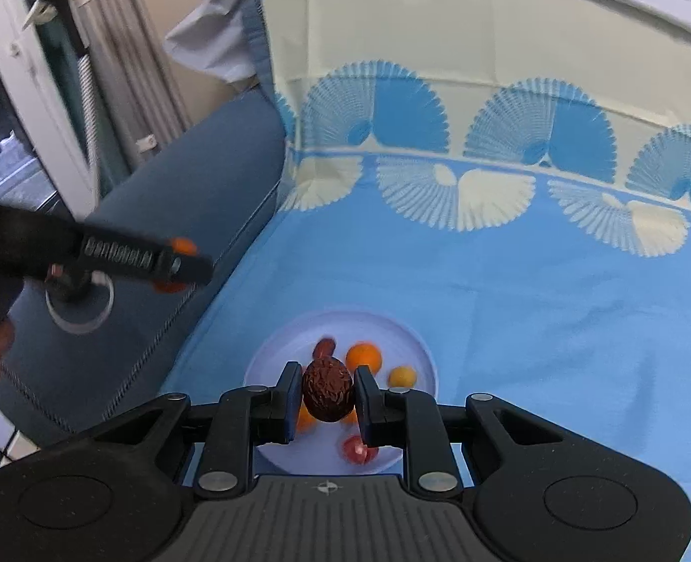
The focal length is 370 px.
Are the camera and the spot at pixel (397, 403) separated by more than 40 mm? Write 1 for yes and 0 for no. 1
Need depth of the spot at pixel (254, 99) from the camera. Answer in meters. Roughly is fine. Its depth is about 0.65 m.
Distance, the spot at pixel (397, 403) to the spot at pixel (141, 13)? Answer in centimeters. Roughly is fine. Straight line: 115 cm.
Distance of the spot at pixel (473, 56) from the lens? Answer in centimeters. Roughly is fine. Maybe 49 cm.
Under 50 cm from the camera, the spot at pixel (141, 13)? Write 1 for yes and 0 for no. 0
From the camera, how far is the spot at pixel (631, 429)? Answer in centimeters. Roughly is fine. Around 28 cm.
